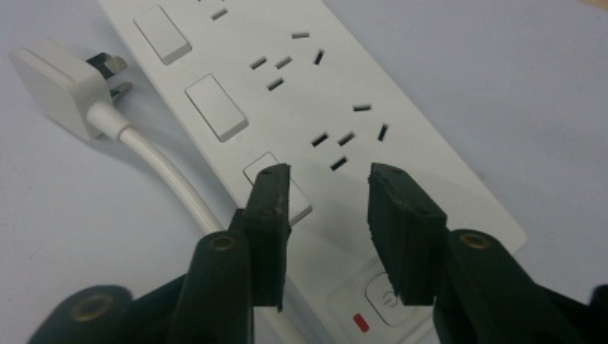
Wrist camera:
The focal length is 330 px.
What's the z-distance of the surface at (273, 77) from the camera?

Close to 141 mm.

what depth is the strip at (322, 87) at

141 mm, roughly.

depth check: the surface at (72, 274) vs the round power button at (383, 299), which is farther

That's the surface at (72, 274).

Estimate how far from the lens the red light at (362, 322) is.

Somewhere near 117 mm.

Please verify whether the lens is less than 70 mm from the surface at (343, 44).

Nope.

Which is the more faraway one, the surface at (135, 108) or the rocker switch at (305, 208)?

It's the surface at (135, 108).

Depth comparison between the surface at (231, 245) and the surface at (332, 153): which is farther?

The surface at (332, 153) is further.

